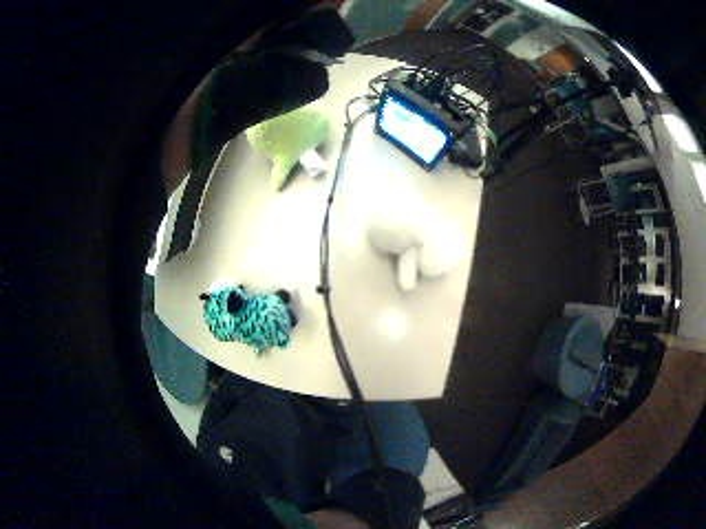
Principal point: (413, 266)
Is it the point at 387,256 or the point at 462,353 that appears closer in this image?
the point at 387,256

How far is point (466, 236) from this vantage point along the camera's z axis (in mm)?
304

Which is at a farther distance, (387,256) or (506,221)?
(506,221)

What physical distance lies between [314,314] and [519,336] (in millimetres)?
1440

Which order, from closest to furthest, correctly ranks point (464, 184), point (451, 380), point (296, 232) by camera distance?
1. point (296, 232)
2. point (464, 184)
3. point (451, 380)

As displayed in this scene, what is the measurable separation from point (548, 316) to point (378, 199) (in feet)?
5.39

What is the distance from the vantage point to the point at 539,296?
1237 mm

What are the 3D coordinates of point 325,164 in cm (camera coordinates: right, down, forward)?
(-14.4, -16.7, 24.0)

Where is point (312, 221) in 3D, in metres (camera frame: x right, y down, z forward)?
(-0.150, -0.067, 0.235)

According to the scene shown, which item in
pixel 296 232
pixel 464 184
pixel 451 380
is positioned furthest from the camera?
pixel 451 380

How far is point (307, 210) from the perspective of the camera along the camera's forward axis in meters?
0.23

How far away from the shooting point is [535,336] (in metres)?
1.21

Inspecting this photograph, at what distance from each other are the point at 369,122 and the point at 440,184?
0.616ft

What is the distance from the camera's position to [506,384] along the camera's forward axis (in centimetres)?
113.9

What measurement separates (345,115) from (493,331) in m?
1.36

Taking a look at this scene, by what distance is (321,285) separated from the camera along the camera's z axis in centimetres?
22.1

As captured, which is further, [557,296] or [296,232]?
[557,296]

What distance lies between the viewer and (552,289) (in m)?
1.27

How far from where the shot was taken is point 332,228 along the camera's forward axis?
0.25 meters

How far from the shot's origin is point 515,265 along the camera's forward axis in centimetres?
120.8

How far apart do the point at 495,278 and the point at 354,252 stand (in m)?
1.13

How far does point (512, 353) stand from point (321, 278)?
146.6 centimetres

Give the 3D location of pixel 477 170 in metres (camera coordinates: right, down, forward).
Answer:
(0.132, -0.198, 0.325)
